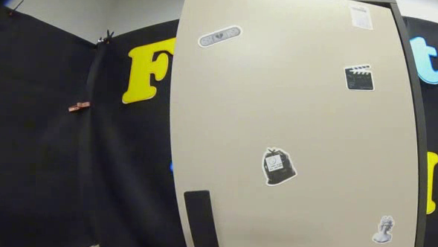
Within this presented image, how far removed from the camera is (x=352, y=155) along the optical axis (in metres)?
0.296

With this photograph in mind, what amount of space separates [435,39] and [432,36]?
28 millimetres

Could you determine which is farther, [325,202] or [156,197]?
[156,197]

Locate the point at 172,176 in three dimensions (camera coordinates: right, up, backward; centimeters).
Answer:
(-18.1, -21.3, -87.9)

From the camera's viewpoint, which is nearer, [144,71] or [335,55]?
[335,55]

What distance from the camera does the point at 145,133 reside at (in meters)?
0.937

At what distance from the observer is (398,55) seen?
1.013 feet

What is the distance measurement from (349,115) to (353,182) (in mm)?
112

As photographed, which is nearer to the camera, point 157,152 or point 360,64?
point 360,64

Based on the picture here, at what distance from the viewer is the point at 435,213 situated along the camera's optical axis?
2.163ft

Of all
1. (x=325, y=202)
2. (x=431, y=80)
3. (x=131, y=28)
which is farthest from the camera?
(x=131, y=28)

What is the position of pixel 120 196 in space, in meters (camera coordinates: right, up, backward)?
(-0.417, -0.295, -0.887)

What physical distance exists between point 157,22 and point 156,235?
3.414ft

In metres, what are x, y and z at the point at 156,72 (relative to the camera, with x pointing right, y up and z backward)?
(-0.268, 0.242, -0.974)

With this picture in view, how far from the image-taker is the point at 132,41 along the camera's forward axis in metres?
1.053

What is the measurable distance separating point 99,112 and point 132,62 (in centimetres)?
27.3

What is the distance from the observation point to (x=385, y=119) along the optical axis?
0.296 meters

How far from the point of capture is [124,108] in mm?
986

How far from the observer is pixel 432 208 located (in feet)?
2.188

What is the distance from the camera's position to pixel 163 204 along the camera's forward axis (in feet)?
2.848

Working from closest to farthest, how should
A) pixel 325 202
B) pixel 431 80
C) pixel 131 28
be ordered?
pixel 325 202 < pixel 431 80 < pixel 131 28

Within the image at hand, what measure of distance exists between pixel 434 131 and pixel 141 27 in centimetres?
145.0

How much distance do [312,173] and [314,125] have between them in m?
0.076
